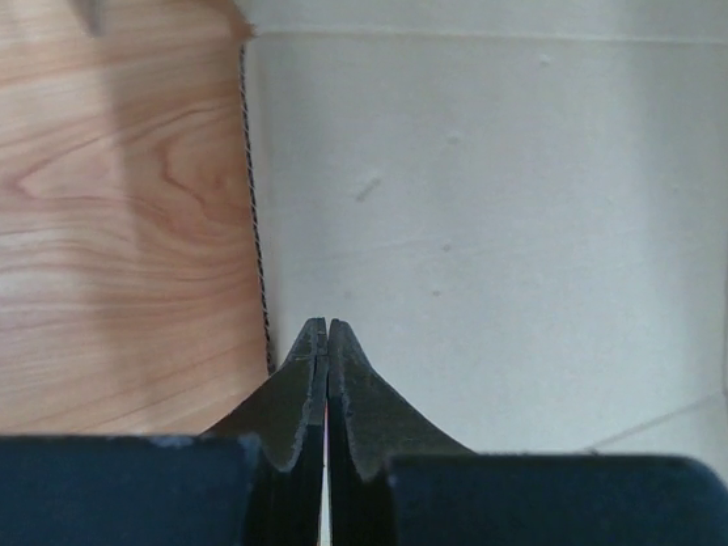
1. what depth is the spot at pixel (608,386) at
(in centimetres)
Approximately 28.1 centimetres.
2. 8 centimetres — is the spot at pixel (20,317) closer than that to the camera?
No.
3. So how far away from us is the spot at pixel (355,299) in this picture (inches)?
8.1 inches or so.
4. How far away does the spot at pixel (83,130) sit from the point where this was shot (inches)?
Estimated at 6.1 inches.
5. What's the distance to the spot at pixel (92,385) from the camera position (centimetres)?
Somewhere near 16.8 centimetres.
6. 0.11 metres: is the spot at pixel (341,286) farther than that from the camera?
Yes.
